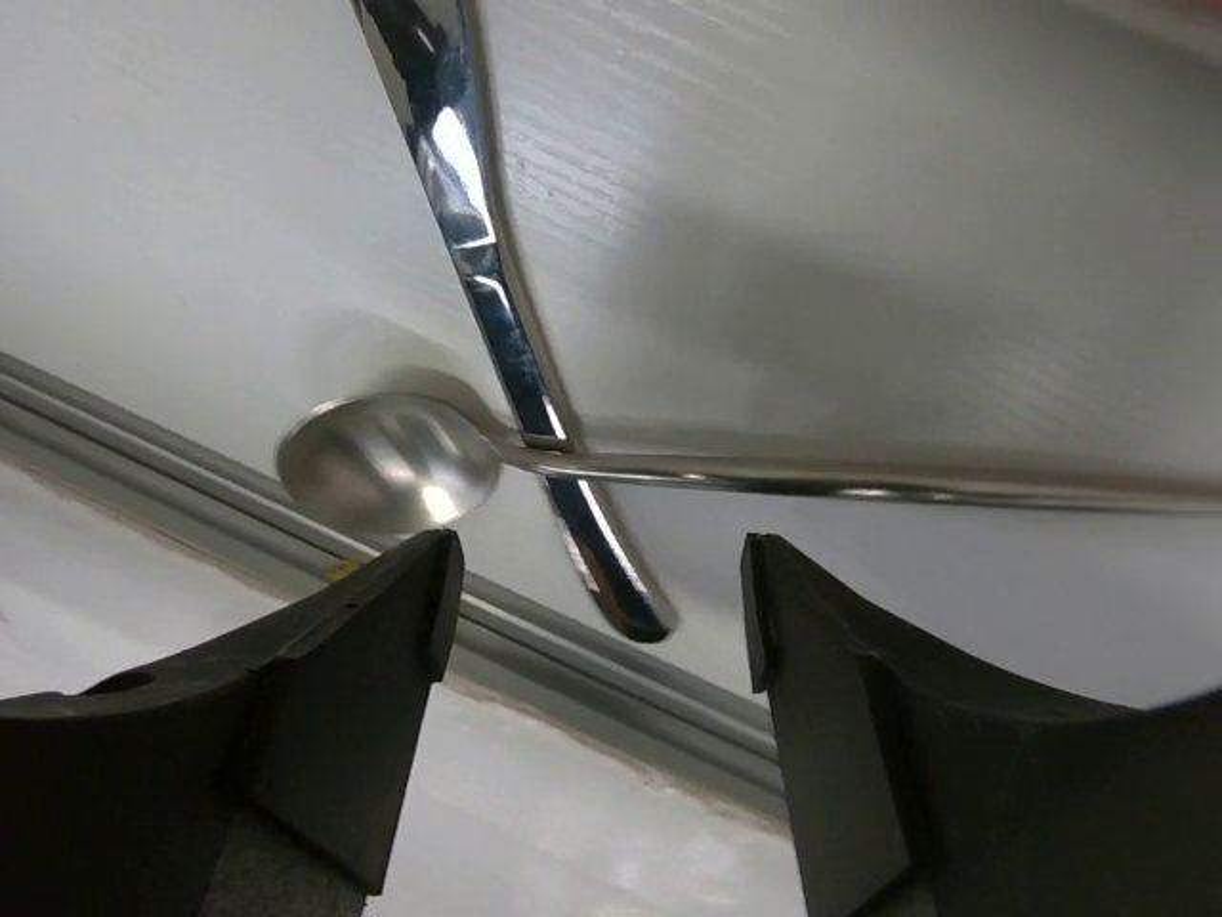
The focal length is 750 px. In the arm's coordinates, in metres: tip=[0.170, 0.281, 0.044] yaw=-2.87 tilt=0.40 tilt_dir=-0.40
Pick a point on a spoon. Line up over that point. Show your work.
Spoon: pixel (375, 463)
Going straight down, the gripper lands at: (643, 466)
Error right in the image ≈ -0.061 m
Error up in the image ≈ -0.003 m
Image right, in the arm's axes = (cos(yaw), sin(yaw)) = (cos(-2.87), sin(-2.87)) = (-0.963, -0.268)
Image up, in the arm's axes = (-sin(yaw), cos(yaw)) = (0.268, -0.963)
Move = error right × image right + error up × image up = -0.061 × (-0.963, -0.268) + (-0.003) × (0.268, -0.963) = (0.058, 0.019) m
New position = tip + move = (0.170, 0.281) + (0.058, 0.019) = (0.228, 0.300) m
Distance to move = √(0.058² + 0.019²) = 0.061 m
Lined up to begin with (within 0.02 m)? 0.061 ≥ 0.02, so no
